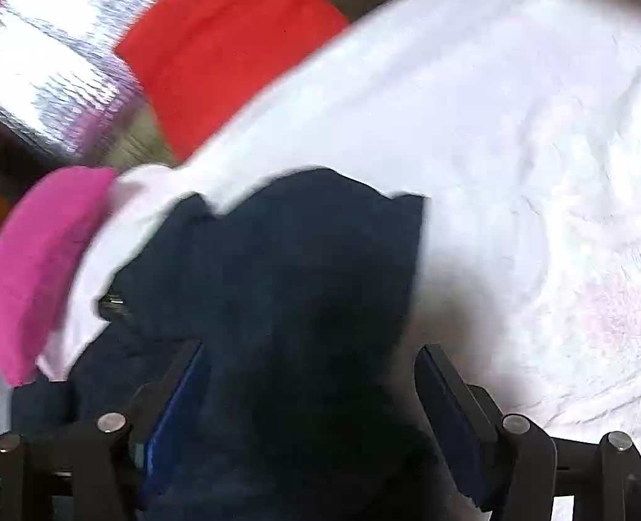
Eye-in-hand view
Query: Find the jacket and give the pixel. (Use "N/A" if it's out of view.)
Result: [303, 255]
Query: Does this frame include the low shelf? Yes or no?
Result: No.
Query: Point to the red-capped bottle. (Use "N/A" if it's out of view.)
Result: N/A
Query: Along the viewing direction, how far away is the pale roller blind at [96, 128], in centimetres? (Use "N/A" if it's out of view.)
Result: N/A
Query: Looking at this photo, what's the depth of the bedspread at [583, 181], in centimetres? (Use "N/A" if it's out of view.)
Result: That's 16.7 centimeters.
